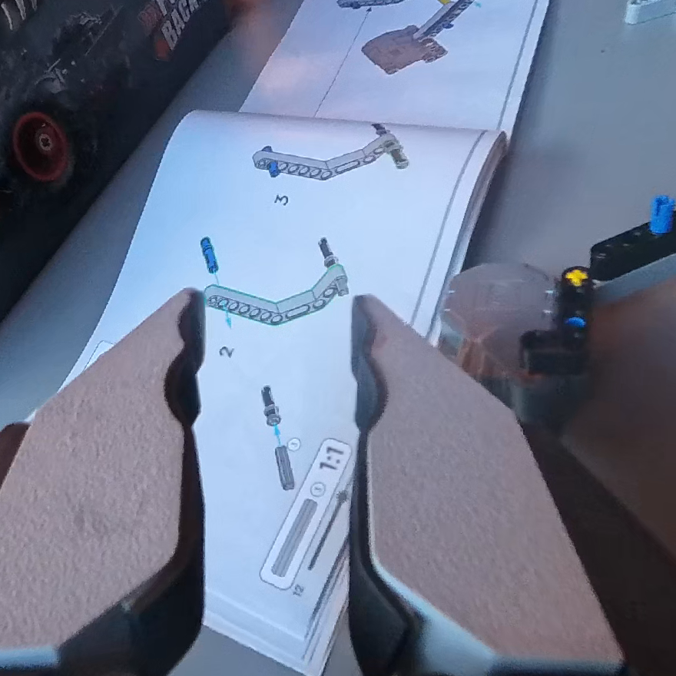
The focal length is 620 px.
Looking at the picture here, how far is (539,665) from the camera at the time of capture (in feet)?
0.209

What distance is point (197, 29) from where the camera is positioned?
0.324 m

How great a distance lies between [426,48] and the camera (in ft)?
0.968

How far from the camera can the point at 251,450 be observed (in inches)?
7.72

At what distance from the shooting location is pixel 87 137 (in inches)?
10.75

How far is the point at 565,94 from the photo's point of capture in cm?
26.0

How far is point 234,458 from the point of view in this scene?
0.642ft

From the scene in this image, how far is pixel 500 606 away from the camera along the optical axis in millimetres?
69

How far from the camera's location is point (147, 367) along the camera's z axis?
102mm
